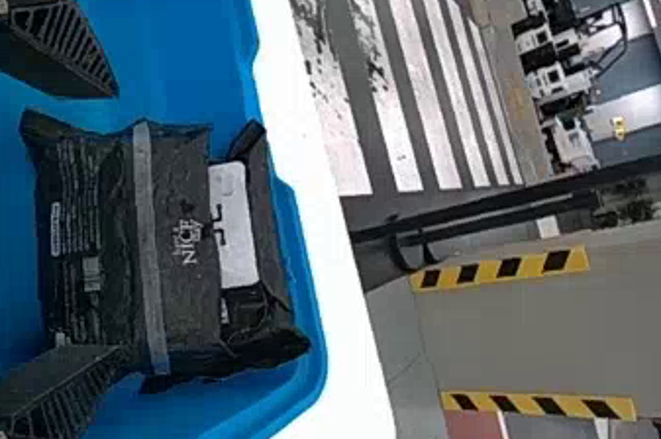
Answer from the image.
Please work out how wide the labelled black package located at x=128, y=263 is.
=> ~7.9 cm
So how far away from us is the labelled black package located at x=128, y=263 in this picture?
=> ~18.9 cm
